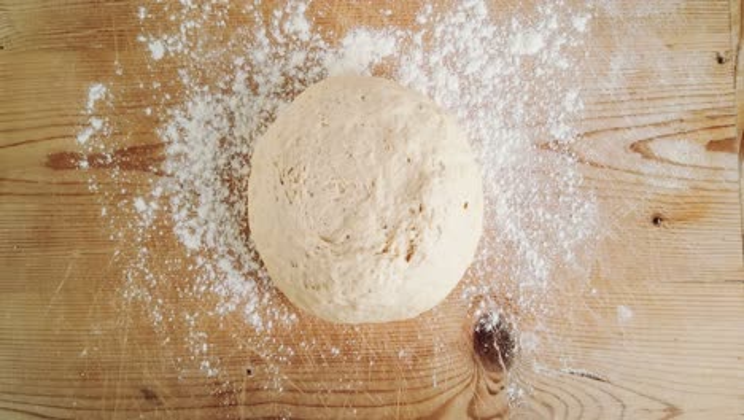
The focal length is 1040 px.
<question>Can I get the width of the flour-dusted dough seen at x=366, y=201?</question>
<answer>187 millimeters</answer>
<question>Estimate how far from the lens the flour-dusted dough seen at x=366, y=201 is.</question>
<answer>820 millimeters</answer>
